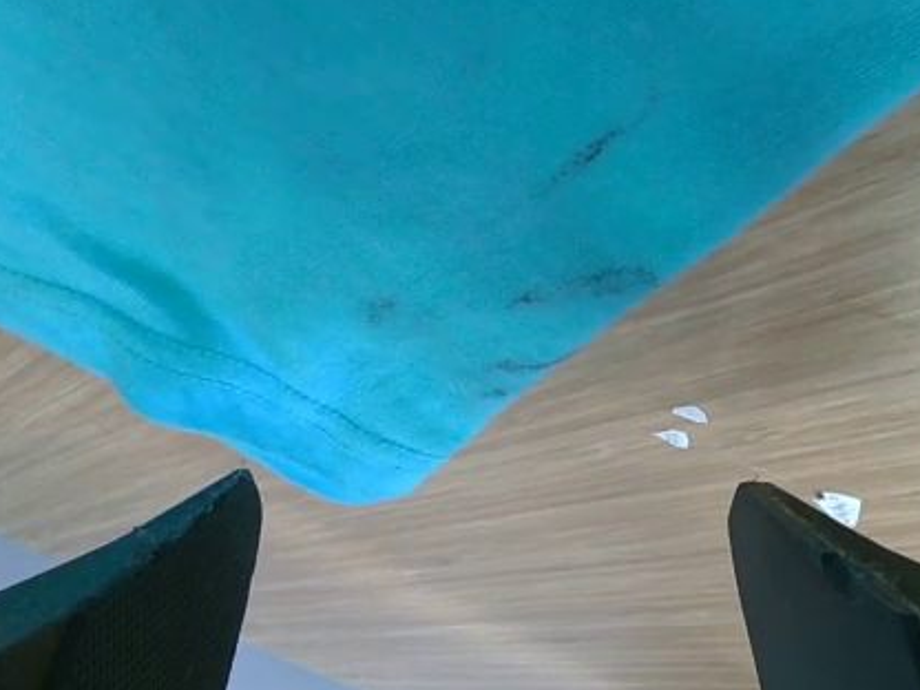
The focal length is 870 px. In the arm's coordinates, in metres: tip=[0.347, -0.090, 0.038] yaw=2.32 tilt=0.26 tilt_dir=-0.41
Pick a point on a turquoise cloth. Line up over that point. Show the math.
Turquoise cloth: pixel (310, 140)
Spot straight below the gripper: (530, 386)
Error right in the image ≈ -0.033 m
Error up in the image ≈ 0.051 m
Image right, in the arm's axes = (cos(yaw), sin(yaw)) = (cos(2.32), sin(2.32)) = (-0.681, 0.732)
Image up, in the arm's axes = (-sin(yaw), cos(yaw)) = (-0.732, -0.681)
Move = error right × image right + error up × image up = -0.033 × (-0.681, 0.732) + 0.051 × (-0.732, -0.681) = (-0.015, -0.059) m
Target = tip + move = (0.347, -0.090) + (-0.015, -0.059) = (0.332, -0.149) m
Length of the move = √((-0.015)² + (-0.059)²) = 0.061 m
Lined up before the move (within 0.02 m)? 0.061 ≥ 0.02, so no
